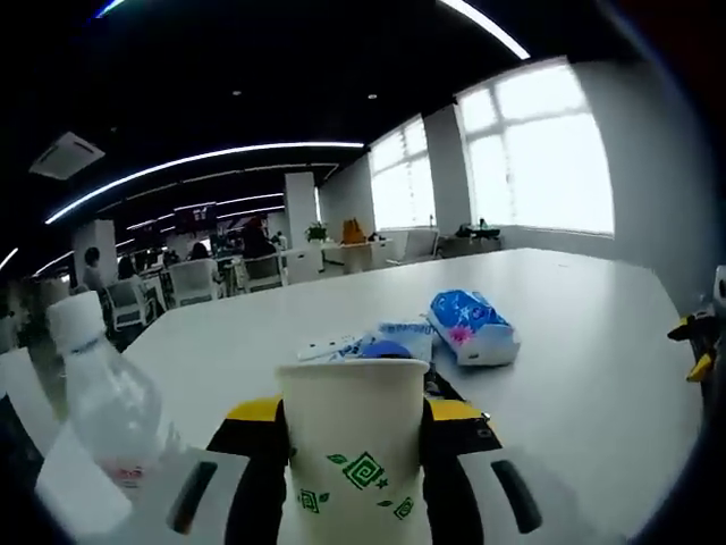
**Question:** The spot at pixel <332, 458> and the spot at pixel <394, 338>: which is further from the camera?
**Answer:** spot at pixel <394, 338>

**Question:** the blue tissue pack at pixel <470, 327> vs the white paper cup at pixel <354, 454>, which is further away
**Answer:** blue tissue pack

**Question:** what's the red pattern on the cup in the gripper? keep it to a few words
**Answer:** it's green, not red: squarish spirals with leaves

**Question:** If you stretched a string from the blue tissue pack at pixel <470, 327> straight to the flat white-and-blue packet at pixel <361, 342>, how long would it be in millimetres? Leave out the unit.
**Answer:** 168

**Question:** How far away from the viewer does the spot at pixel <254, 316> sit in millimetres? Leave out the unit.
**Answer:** 595

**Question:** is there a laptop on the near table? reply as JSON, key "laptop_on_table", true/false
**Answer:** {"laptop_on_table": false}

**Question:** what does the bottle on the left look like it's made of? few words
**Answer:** clear plastic

